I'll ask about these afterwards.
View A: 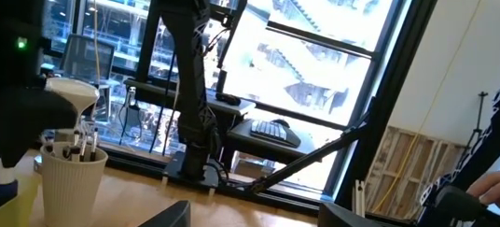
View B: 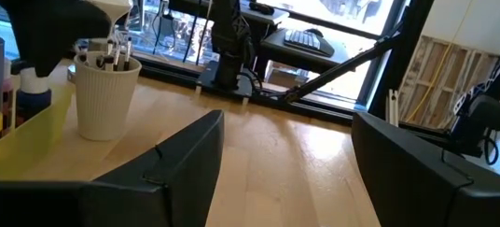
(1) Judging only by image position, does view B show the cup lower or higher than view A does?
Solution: higher
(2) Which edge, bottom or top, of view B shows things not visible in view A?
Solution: bottom
